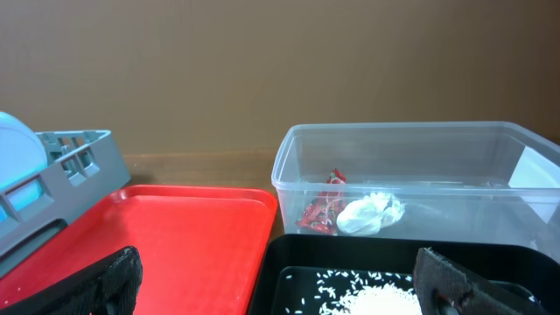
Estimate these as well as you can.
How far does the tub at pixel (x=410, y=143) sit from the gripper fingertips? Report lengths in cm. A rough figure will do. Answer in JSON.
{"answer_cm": 39}
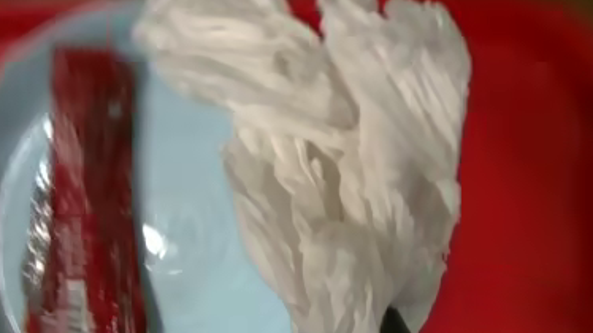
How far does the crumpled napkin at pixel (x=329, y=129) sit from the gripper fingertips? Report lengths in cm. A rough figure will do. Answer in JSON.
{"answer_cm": 4}
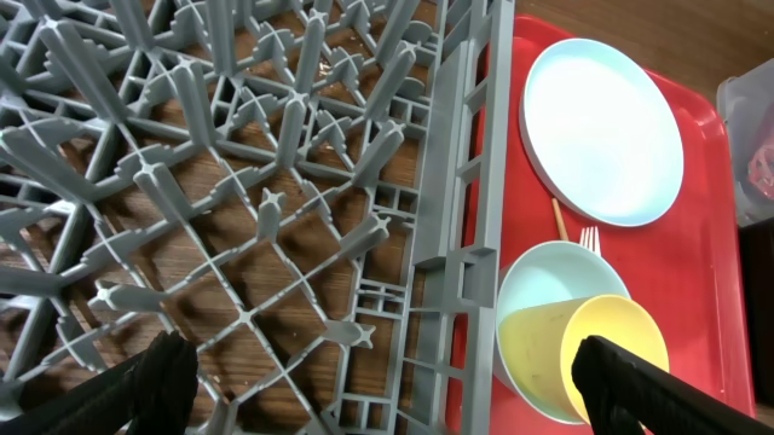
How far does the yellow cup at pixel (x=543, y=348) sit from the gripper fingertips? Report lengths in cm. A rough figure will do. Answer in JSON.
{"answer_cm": 16}
